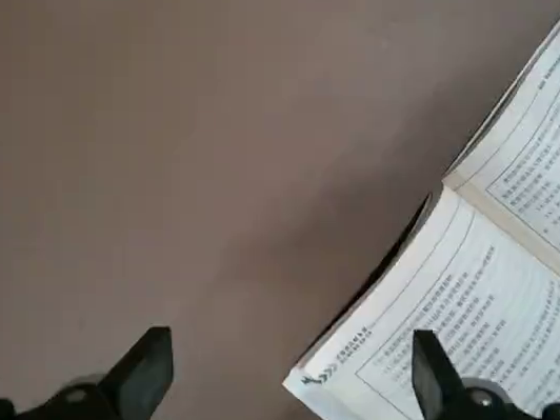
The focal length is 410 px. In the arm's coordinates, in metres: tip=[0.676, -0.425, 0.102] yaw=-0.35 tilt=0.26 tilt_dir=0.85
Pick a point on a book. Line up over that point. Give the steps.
Book: pixel (521, 262)
Spot straight below the gripper: (291, 301)
Error right in the picture: about 0.137 m
Error up in the picture: about 0.024 m
Picture right, in the arm's axes = (cos(yaw), sin(yaw)) = (cos(-0.35), sin(-0.35)) = (0.939, -0.343)
Picture up, in the arm's axes = (-sin(yaw), cos(yaw)) = (0.343, 0.939)
Move = error right * picture right + error up * picture up = 0.137 * (0.939, -0.343) + 0.024 * (0.343, 0.939) = (0.137, -0.024) m
New position = tip + move = (0.676, -0.425) + (0.137, -0.024) = (0.813, -0.449) m
Distance to move = sqrt(0.137^2 + (-0.024)^2) = 0.139 m
Lined up before moving (within 0.02 m)? 0.139 >= 0.02, so no
